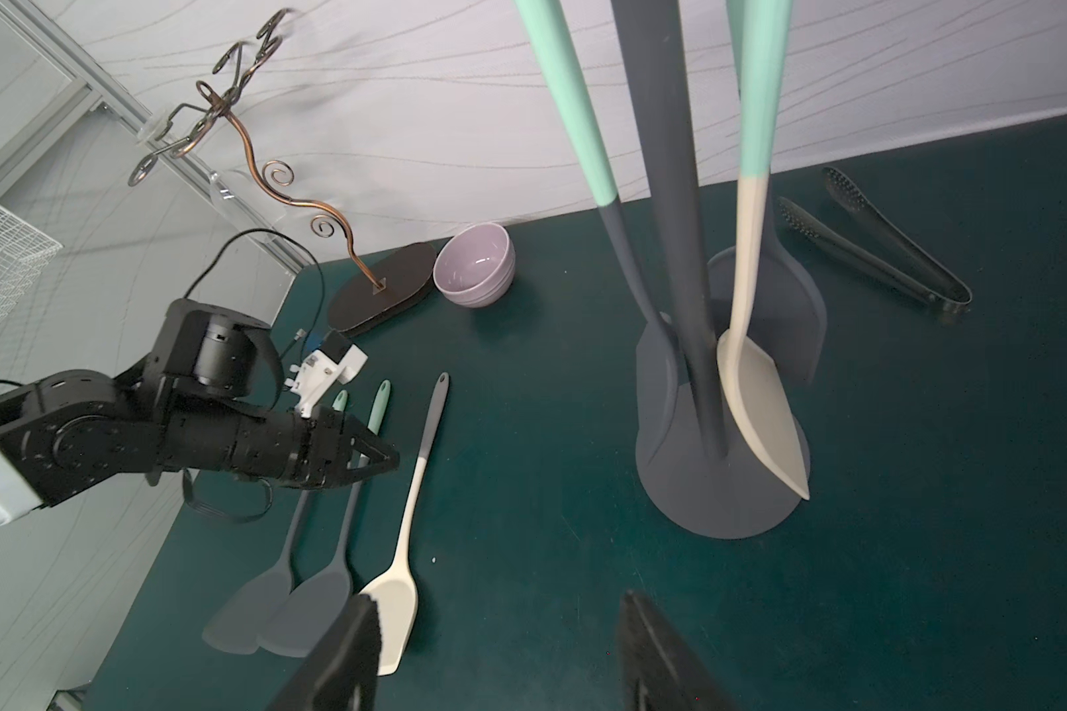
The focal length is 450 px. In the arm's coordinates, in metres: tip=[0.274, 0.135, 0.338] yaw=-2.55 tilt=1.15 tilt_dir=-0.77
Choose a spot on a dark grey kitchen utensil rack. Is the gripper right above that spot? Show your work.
Dark grey kitchen utensil rack: at (728, 510)
Where the gripper would land: (680, 694)
Error right in the image ≈ 0.067 m
Error up in the image ≈ 0.120 m
Image right, in the arm's axes = (cos(yaw), sin(yaw)) = (cos(-2.55), sin(-2.55)) = (-0.830, -0.558)
Image up, in the arm's axes = (-sin(yaw), cos(yaw)) = (0.558, -0.830)
Move = error right * image right + error up * image up = 0.067 * (-0.830, -0.558) + 0.120 * (0.558, -0.830) = (0.011, -0.137) m
Target = tip + move = (0.274, 0.135) + (0.011, -0.137) = (0.285, -0.002) m
Length of the move = sqrt(0.011^2 + (-0.137)^2) = 0.137 m
Lined up (within 0.02 m)? 0.137 >= 0.02, so no
